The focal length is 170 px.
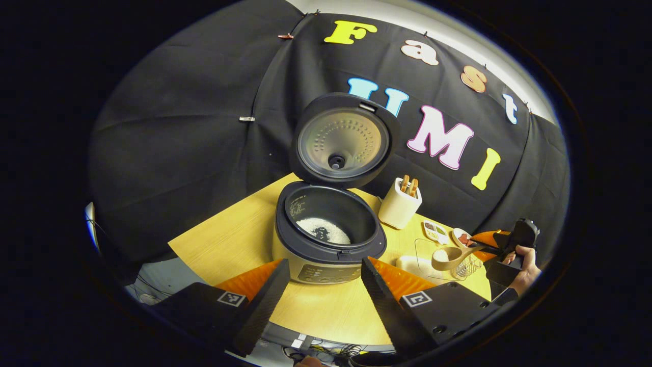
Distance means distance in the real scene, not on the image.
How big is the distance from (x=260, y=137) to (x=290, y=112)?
24.9 cm

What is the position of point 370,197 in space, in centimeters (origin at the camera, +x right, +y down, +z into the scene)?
(22.2, 6.5, 80.6)

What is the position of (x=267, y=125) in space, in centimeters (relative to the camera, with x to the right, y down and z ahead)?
(-35.1, -40.8, 86.9)

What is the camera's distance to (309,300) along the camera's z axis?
10.23 inches

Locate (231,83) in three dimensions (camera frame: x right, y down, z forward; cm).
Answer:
(-48.3, -58.9, 56.3)

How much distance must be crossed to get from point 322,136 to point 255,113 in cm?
75.2

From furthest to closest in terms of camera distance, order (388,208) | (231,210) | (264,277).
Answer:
(388,208), (231,210), (264,277)

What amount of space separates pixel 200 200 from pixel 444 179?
4.577 ft

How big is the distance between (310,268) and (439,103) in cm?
98.7

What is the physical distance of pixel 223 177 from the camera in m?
0.844

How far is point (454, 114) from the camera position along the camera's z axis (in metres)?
0.594

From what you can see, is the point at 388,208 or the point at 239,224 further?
the point at 388,208

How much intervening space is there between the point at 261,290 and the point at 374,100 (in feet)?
3.049

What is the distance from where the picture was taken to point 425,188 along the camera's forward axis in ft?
2.652

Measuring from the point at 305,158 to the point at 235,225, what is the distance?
0.287 meters

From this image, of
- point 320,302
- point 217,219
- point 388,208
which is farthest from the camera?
point 388,208

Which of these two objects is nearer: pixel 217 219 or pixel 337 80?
pixel 217 219

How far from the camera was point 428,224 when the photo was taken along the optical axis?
2.257 feet

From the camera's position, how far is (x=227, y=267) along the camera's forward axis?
26.8cm

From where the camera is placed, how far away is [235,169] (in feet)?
3.024

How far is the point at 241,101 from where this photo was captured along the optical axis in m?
0.704

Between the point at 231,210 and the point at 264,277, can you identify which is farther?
the point at 231,210

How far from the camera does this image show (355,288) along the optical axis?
0.314 metres
